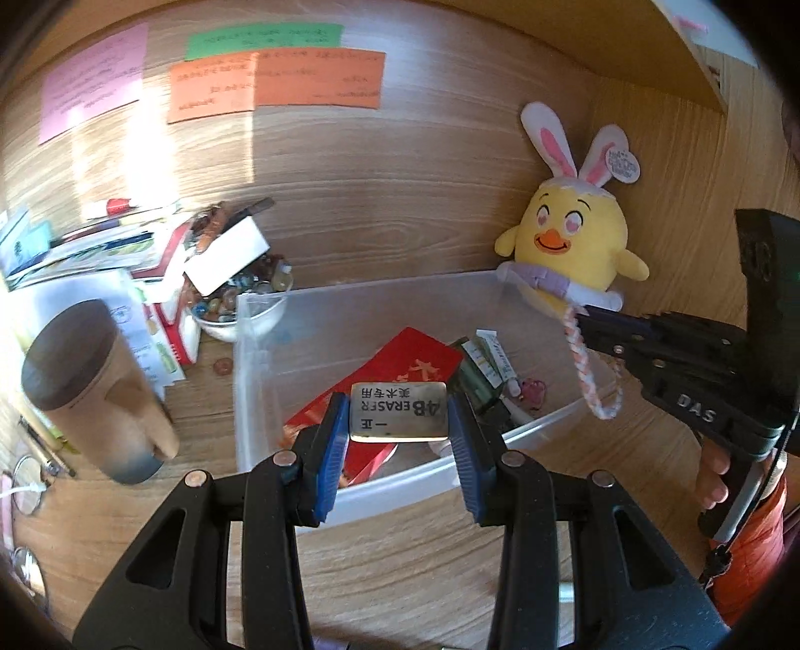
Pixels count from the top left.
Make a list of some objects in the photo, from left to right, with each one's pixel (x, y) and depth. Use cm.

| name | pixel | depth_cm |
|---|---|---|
| white bowl | [263, 322] | 23.4 |
| orange sticky note | [300, 76] | 20.4 |
| clear plastic box | [323, 334] | 26.2 |
| red envelope | [412, 355] | 22.4 |
| yellow plush toy | [569, 244] | 30.0 |

